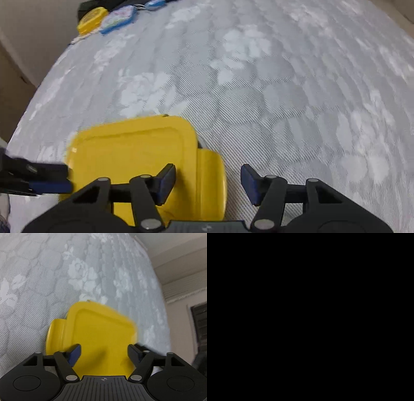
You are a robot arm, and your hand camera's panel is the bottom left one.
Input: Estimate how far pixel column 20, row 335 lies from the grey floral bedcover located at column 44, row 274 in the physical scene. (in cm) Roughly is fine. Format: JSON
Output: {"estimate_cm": 15}
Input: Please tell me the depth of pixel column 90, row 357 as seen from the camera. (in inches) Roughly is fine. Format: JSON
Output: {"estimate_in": 6}
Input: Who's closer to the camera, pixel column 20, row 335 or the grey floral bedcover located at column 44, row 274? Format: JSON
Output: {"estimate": "pixel column 20, row 335"}
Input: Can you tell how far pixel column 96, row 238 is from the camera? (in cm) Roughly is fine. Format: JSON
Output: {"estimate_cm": 42}
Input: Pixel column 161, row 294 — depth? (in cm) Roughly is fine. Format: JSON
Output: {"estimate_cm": 94}
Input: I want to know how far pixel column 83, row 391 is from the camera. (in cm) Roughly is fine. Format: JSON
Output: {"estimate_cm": 5}
